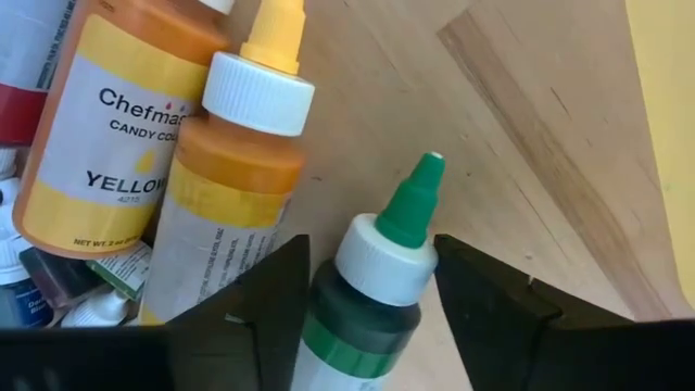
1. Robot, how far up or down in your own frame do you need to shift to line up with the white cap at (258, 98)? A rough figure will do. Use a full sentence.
In the wrist camera image, the vertical offset of the white cap at (258, 98) from the gripper's pointing line is 47 mm up.
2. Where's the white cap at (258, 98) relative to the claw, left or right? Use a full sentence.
The side of the gripper that the white cap at (258, 98) is on is the left.
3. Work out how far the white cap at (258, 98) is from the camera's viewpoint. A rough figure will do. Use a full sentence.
The white cap at (258, 98) is at a depth of 85 mm.
